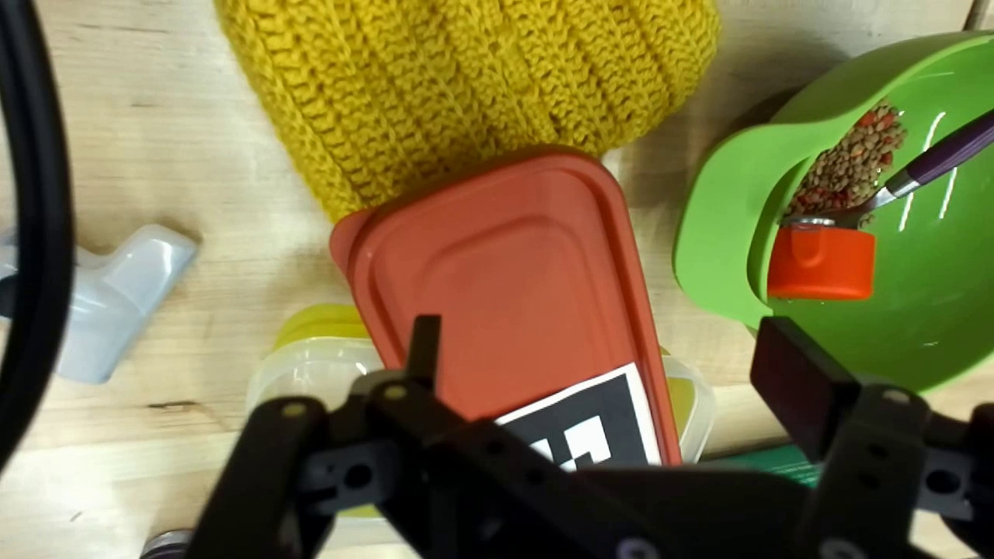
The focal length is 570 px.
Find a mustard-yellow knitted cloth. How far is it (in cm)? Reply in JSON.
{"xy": [408, 86], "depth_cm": 22.7}
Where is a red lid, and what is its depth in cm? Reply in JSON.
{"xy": [502, 253], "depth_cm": 23.0}
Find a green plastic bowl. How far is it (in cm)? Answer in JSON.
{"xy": [909, 336], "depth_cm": 33.8}
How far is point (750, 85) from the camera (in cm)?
30.9
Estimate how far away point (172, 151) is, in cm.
25.4
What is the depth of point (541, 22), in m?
0.250
